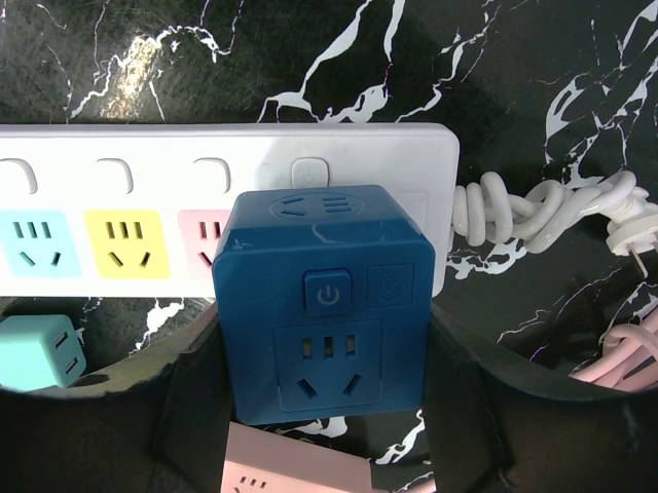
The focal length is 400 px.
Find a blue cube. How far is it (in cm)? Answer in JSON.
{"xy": [323, 271], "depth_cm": 10.5}
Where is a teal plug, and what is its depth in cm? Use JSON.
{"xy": [42, 354], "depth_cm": 21.2}
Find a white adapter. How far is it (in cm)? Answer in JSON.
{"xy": [115, 211], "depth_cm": 17.4}
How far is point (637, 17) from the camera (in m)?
0.168
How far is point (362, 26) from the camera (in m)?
0.170
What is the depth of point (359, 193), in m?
0.145
